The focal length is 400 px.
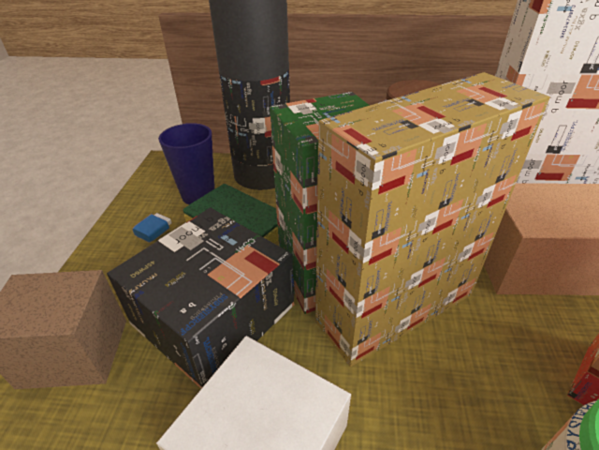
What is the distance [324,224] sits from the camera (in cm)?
30.4

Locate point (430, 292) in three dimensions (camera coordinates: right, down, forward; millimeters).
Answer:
(117, 61, 360)

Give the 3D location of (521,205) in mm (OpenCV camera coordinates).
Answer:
(223, -19, 404)

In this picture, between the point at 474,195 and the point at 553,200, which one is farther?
the point at 553,200

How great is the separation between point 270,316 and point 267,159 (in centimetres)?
23.5

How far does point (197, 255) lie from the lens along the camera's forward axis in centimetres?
36.5

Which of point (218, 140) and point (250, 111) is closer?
point (250, 111)

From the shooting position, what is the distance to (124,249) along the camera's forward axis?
0.48 m

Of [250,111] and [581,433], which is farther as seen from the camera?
[250,111]

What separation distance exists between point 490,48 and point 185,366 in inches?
26.13

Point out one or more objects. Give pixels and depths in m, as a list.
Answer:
- box [414,204]: 0.267 m
- plug [152,227]: 0.490 m

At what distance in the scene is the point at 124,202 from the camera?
21.80 inches

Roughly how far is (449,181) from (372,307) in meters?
0.11

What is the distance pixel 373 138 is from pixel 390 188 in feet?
0.10

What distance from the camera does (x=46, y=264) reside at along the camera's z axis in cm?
167.6

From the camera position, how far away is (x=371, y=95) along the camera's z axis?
734mm

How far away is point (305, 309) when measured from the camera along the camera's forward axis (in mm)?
400

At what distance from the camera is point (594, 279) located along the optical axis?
401mm
